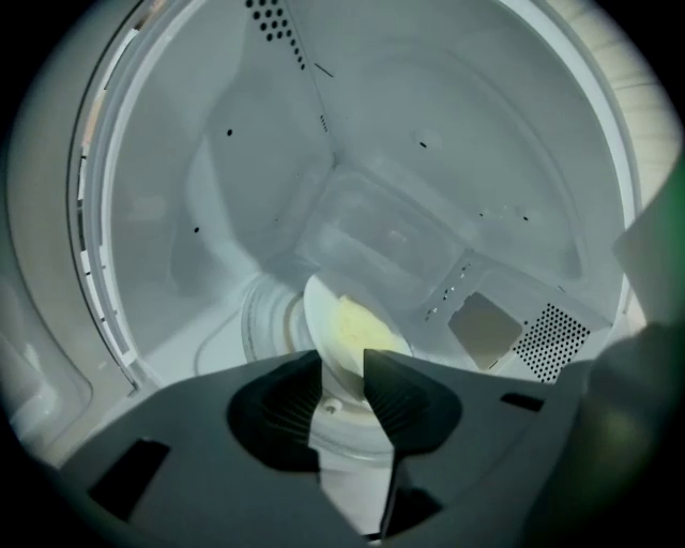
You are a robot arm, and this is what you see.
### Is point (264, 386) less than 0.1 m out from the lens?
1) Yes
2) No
1

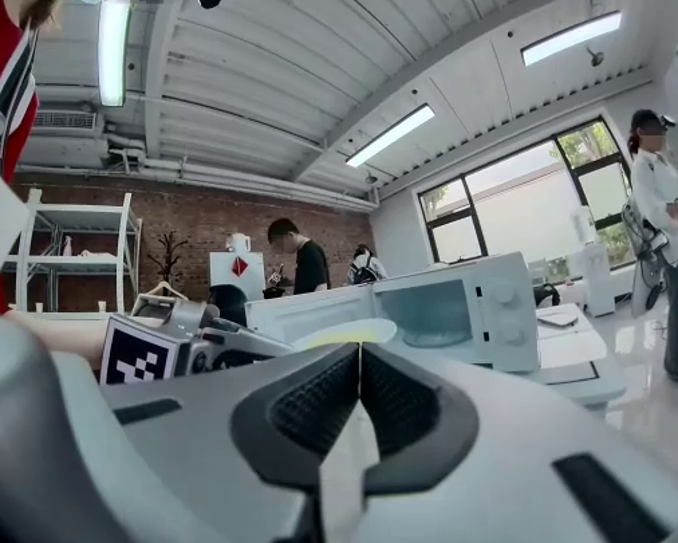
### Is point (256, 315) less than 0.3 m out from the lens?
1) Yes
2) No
2

